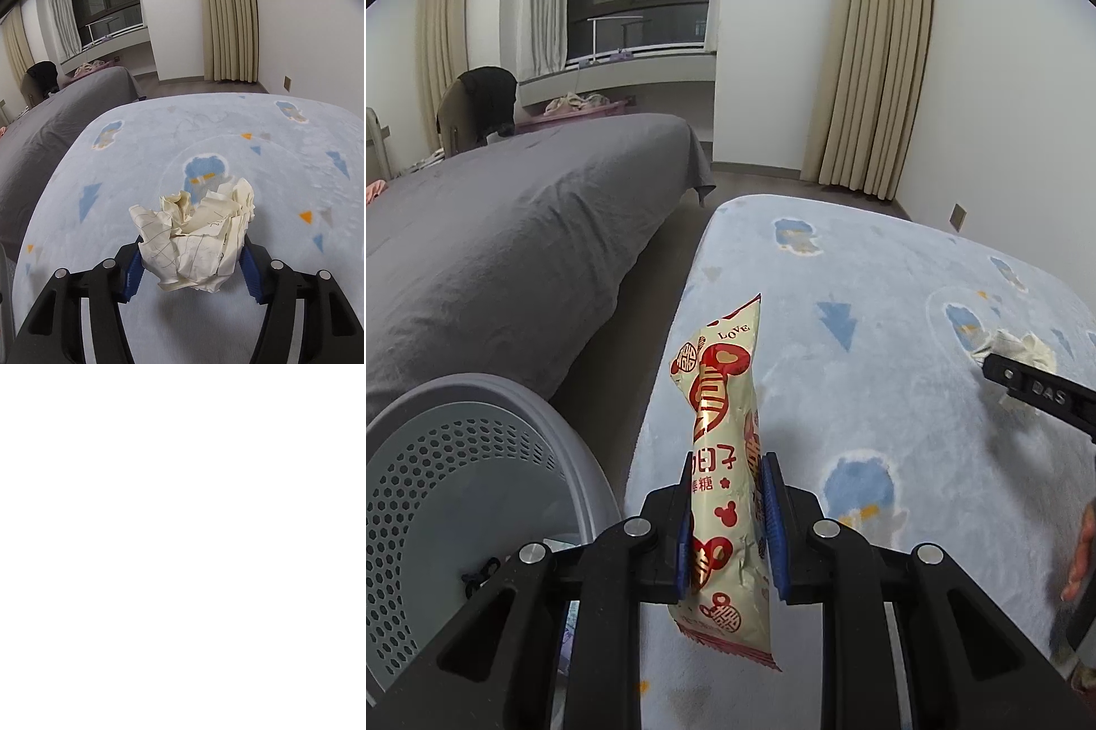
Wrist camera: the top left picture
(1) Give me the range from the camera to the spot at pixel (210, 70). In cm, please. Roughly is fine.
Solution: Around 142 centimetres
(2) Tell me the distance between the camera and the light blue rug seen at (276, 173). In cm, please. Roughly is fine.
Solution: Around 17 centimetres
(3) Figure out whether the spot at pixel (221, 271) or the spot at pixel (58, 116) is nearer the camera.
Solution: The spot at pixel (221, 271)
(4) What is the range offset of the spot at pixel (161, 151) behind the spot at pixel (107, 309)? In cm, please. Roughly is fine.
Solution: Around 18 centimetres
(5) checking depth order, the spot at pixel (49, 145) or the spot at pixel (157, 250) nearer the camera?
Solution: The spot at pixel (157, 250)
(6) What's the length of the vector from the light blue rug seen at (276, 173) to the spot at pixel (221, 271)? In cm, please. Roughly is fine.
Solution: Around 13 centimetres
